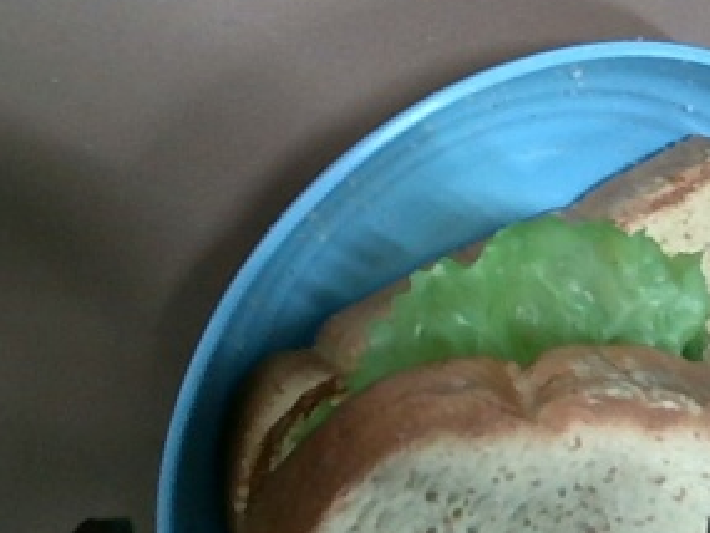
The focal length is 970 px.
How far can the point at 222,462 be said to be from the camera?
21.3 centimetres

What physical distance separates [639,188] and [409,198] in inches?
2.18

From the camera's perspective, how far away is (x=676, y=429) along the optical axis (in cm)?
17.7

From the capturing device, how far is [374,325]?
19.1 centimetres

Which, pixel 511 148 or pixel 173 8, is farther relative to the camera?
pixel 511 148

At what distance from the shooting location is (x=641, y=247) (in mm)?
194

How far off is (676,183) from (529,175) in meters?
0.035

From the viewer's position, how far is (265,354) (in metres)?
0.211

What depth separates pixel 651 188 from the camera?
21.9cm

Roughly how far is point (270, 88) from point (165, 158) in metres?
0.026

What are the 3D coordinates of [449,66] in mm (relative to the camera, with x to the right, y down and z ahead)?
(21, -45, 213)

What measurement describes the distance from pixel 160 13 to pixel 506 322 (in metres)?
0.091

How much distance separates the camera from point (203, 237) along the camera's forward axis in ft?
0.695

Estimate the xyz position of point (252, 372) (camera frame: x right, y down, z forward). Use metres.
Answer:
(-0.021, 0.022, 0.209)

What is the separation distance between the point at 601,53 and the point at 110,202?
0.105 metres

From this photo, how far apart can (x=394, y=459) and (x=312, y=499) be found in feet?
0.053

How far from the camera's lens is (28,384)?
0.698 feet

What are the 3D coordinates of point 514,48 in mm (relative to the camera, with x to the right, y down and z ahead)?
(37, -50, 217)

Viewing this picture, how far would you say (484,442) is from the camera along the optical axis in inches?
6.58
